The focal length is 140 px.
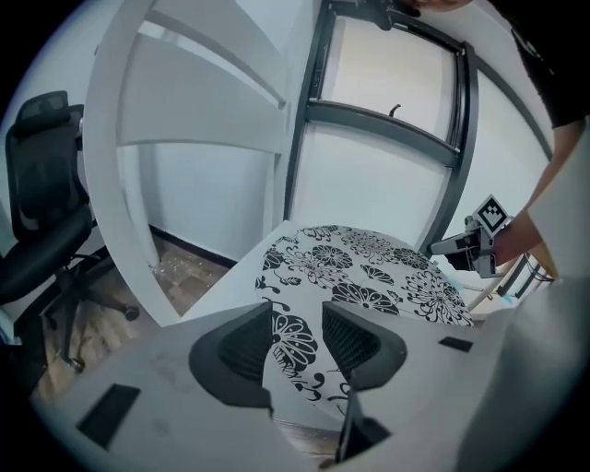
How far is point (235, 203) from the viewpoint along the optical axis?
558 mm

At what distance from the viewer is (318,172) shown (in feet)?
2.324

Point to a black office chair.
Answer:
(46, 230)

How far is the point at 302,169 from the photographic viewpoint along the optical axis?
28.33 inches

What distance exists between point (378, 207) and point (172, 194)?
3.844ft

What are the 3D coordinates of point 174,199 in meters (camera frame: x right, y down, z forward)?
(-0.691, -0.208, 0.635)

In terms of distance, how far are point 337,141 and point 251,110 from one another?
60.6 cm

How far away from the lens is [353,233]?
0.340 meters

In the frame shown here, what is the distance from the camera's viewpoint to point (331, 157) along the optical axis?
65.5 centimetres

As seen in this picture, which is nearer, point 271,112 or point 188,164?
point 271,112

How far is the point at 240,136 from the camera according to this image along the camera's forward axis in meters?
0.162

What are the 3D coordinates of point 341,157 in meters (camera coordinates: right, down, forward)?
(0.237, -0.407, 0.643)

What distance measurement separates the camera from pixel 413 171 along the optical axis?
22.52 inches

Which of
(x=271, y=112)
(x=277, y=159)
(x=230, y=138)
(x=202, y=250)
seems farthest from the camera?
(x=202, y=250)

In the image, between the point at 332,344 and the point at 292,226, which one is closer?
the point at 332,344

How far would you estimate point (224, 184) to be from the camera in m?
0.538

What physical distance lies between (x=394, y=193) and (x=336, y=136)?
0.431m

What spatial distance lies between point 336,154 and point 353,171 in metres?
0.126
